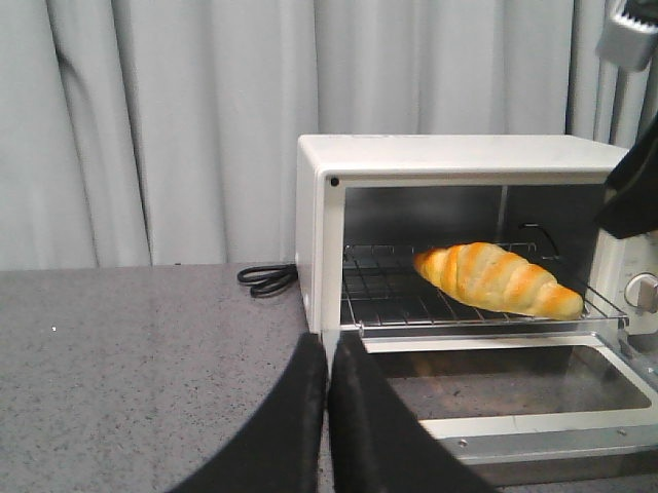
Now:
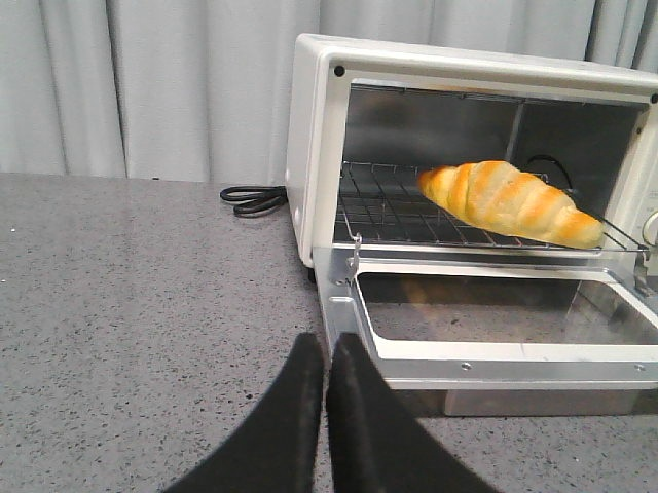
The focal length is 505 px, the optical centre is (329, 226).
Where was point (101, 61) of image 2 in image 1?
[126, 165]
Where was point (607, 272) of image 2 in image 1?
[595, 336]
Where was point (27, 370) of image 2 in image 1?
[77, 467]
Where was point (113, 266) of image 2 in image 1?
[145, 358]
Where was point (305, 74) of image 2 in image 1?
[306, 177]
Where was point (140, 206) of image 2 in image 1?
[165, 295]
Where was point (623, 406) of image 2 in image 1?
[611, 469]
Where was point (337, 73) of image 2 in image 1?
[333, 183]
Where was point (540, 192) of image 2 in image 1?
[522, 271]
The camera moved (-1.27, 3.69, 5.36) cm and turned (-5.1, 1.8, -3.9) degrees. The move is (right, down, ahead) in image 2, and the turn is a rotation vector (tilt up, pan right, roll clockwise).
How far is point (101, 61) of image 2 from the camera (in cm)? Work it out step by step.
Same point in image 1: (126, 165)
Lens distortion: small
With the camera's turn undone = (126, 165) rotated by (5.1, -1.8, 3.9) degrees = (110, 103)
Disparity in y = 103 - 61 = 42 px
Pixels from centre = 103 - 226 = -123 px
Depth = (focal length * move down - pixels from centre * move ahead) / disparity = (505 * 3.69 - (-123) * 5.36) / 42 = (1863.45 - (-659.28)) / 42 = 2522.73 / 42 = 60.1 cm
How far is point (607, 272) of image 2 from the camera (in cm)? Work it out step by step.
Same point in image 1: (595, 336)
Lens distortion: small
With the camera's turn undone = (595, 336) rotated by (5.1, -1.8, 3.9) degrees = (565, 305)
Disparity in x = 565 - 607 = -42 px
Pixels from centre = 565 - 329 = 236 px
Depth = (focal length * move right - pixels from centre * move ahead) / disparity = (505 * (-1.27) - 236 * 5.36) / (-42) = (-641.35 - 1264.96) / (-42) = -1906.31 / (-42) = 45.4 cm
